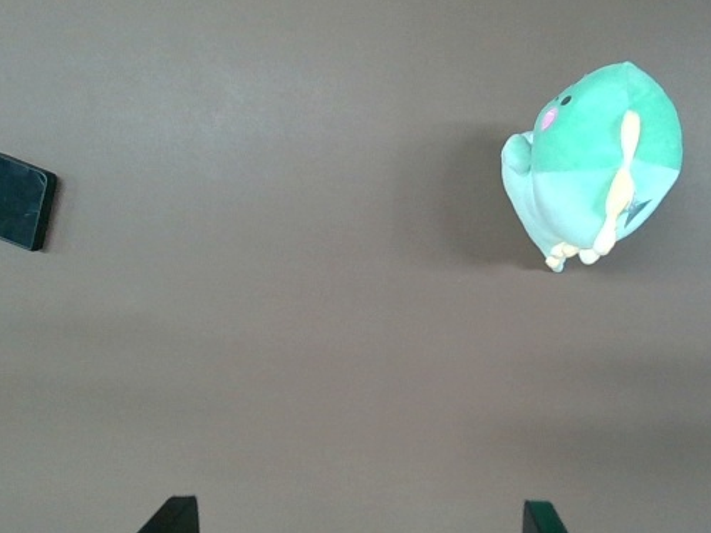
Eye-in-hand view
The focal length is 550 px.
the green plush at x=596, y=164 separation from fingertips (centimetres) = 30
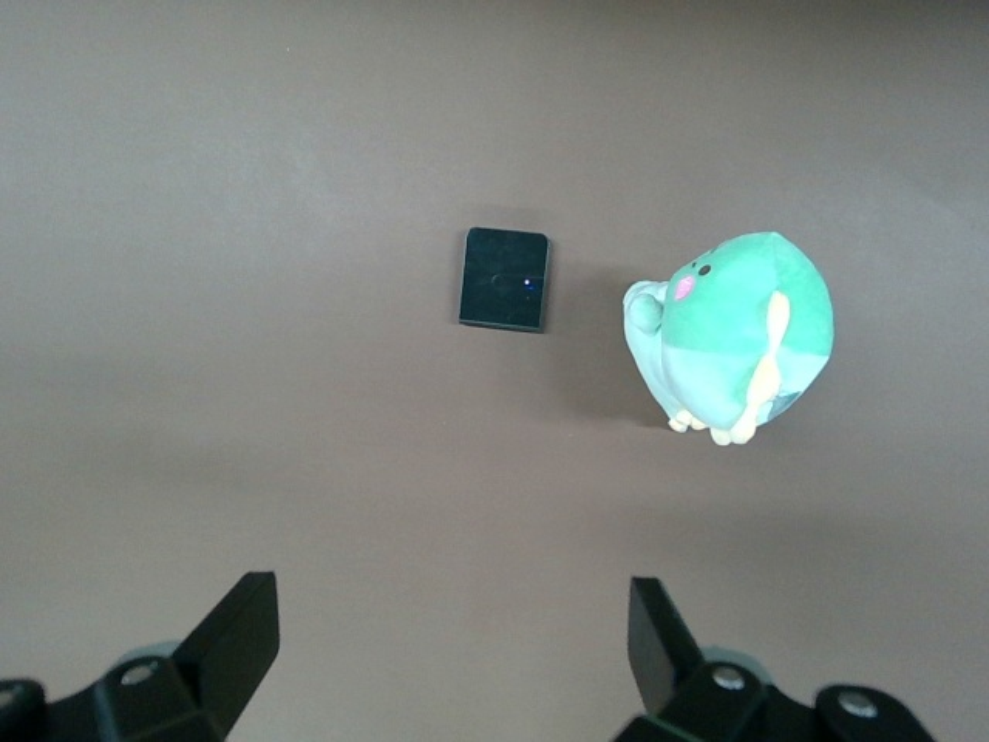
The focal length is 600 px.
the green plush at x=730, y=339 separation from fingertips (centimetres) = 26
